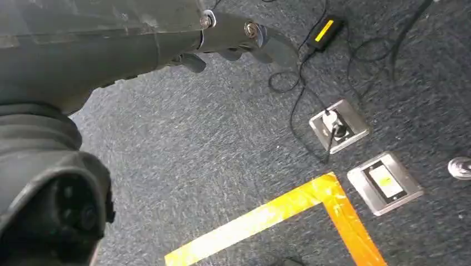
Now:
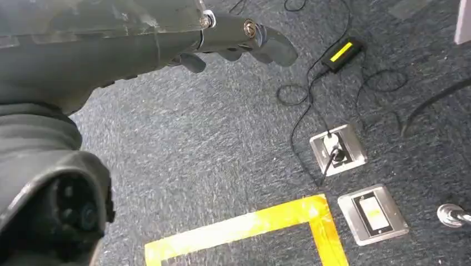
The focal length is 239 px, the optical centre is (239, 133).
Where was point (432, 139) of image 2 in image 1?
[429, 98]
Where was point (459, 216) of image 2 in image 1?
[470, 167]
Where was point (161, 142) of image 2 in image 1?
[164, 152]
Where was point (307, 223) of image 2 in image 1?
[322, 204]
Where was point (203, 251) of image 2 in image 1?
[223, 251]
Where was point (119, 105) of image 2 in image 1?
[118, 124]
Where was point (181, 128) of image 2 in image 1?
[182, 135]
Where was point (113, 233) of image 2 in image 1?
[131, 251]
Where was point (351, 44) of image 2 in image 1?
[332, 22]
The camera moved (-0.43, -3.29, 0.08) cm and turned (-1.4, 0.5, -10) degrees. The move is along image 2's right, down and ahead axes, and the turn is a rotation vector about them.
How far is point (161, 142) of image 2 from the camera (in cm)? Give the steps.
Match in image 1: (164, 152)
Lens distortion: small
With the camera's turn undone = (164, 152) rotated by (1.4, -0.5, 10) degrees = (160, 133)
Shift in y = 133 - 142 = -9 px, too small to triangulate
Estimated depth ≈ 85.8 cm
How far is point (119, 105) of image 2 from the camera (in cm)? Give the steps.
Match in image 1: (118, 124)
Lens distortion: small
With the camera's turn undone = (118, 124) rotated by (1.4, -0.5, 10) degrees = (119, 97)
Shift in y = 97 - 105 = -8 px, too small to triangulate
Estimated depth ≈ 100.6 cm
